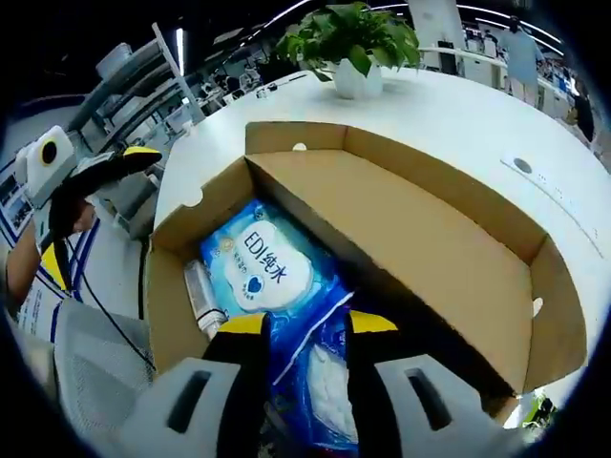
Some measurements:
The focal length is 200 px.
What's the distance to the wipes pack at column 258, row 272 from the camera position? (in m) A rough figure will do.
0.17 m
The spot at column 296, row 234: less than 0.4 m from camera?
yes
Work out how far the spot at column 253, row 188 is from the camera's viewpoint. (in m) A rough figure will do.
0.23 m
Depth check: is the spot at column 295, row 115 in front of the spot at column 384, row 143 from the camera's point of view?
no
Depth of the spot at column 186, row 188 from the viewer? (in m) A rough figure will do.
0.44 m
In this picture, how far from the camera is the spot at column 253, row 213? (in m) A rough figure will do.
0.23 m
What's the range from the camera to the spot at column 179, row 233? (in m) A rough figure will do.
0.20 m
